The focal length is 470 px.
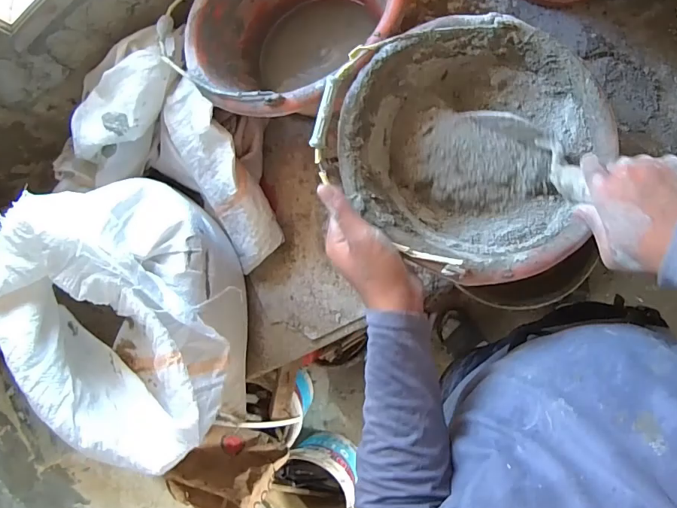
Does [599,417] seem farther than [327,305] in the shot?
No

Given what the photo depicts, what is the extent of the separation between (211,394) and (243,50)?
18.72 inches

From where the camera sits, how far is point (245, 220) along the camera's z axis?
0.641 meters

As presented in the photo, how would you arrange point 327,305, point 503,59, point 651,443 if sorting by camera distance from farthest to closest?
1. point 327,305
2. point 503,59
3. point 651,443

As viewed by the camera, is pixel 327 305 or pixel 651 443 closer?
pixel 651 443

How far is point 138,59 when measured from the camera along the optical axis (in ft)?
1.851

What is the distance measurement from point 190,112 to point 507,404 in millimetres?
528

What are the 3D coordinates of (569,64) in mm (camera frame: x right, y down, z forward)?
(238, -201, 417)

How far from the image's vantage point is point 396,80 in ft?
1.631

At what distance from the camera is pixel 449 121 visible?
1.630 ft

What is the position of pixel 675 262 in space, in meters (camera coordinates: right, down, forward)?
(0.241, 0.010, 0.271)

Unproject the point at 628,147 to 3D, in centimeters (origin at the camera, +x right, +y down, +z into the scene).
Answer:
(41.3, -15.2, 55.9)

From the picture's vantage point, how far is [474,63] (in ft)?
1.652

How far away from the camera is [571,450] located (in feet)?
0.959

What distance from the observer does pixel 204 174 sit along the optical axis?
63.5 cm

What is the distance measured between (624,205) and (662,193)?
0.033 metres

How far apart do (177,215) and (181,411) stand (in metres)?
0.220

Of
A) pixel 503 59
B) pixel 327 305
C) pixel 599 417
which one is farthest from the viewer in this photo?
pixel 327 305

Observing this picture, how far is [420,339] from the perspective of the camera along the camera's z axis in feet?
1.472

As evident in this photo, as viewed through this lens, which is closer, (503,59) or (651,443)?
(651,443)

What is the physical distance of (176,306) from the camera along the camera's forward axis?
488 mm

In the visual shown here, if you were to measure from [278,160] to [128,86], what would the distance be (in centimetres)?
26.2

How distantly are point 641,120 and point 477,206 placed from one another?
1.006ft
